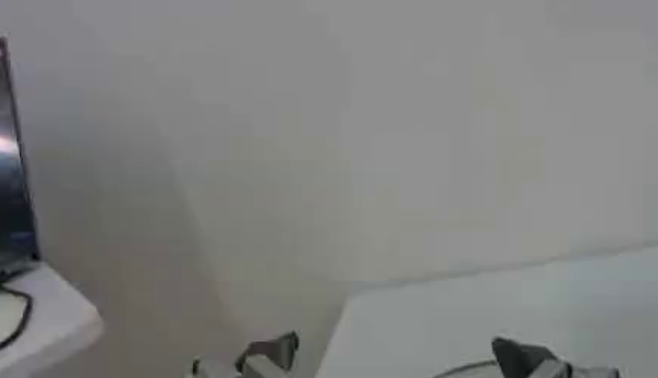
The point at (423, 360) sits 55.9 centimetres from the camera.
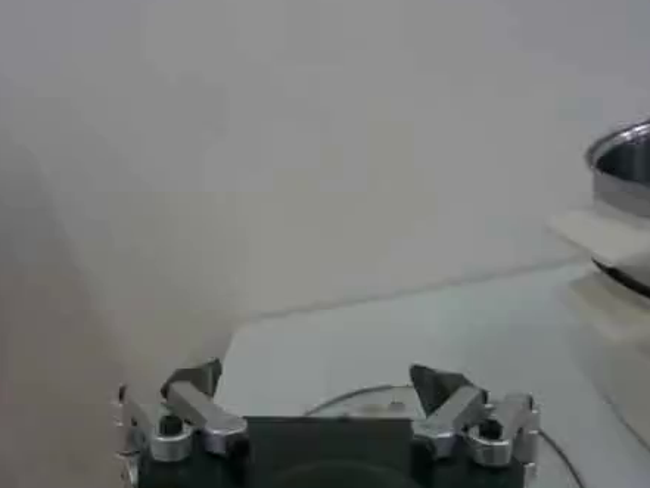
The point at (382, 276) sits 71.4 centimetres from the camera.
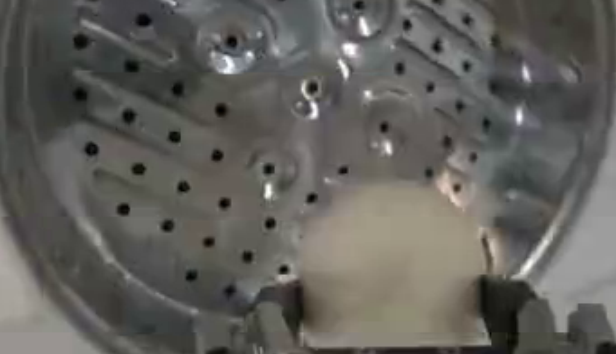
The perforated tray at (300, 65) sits 31.8 centimetres from the camera.
